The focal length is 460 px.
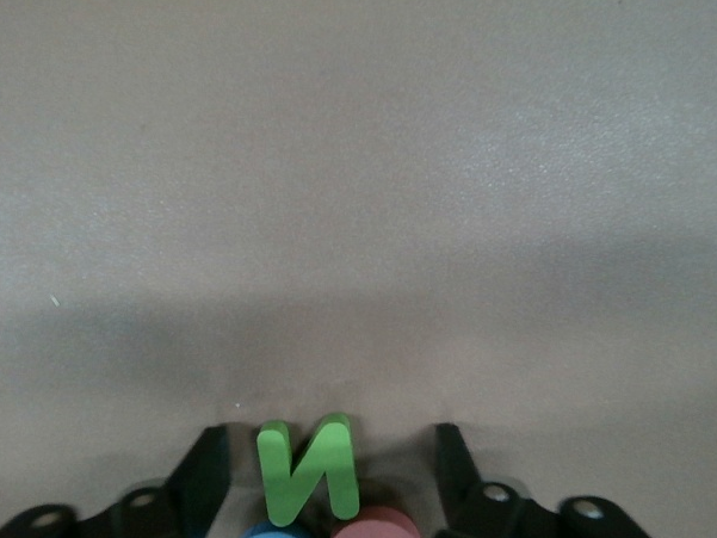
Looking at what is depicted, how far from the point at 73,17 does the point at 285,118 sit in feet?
0.254

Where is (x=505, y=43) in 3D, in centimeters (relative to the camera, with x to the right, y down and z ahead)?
(4.6, -7.1, 14.6)

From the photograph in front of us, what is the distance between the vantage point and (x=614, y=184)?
0.146 meters

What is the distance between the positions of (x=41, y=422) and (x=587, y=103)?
8.23 inches

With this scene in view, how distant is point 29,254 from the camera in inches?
6.06

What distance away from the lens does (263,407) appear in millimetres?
153

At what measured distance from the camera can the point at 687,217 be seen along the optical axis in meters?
0.145

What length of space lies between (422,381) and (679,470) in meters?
0.089

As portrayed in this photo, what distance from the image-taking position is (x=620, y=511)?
9.9 centimetres

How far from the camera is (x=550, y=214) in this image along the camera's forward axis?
0.482ft

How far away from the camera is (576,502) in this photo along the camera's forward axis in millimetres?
103

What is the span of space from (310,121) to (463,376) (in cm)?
9.6

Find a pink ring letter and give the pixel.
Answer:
(374, 535)

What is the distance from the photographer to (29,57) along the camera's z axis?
0.152 m

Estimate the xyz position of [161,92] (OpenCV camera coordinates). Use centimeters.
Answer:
(-6.4, -5.7, 15.1)
